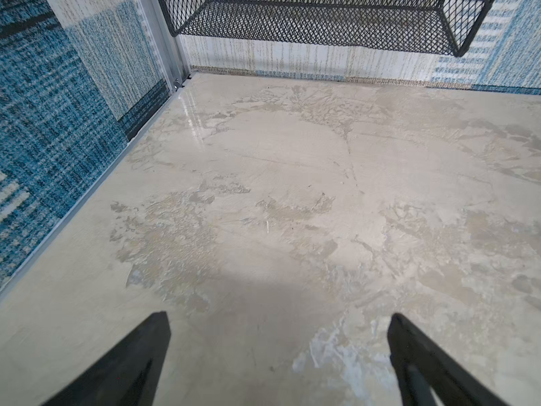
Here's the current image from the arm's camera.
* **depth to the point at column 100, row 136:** 12.6in
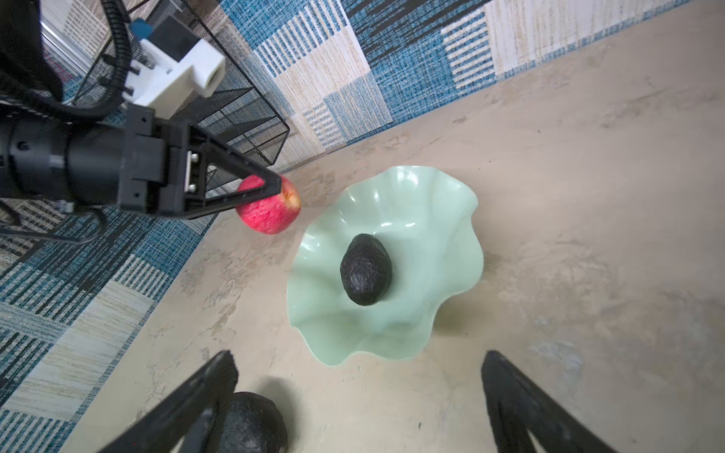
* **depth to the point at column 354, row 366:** 10.7in
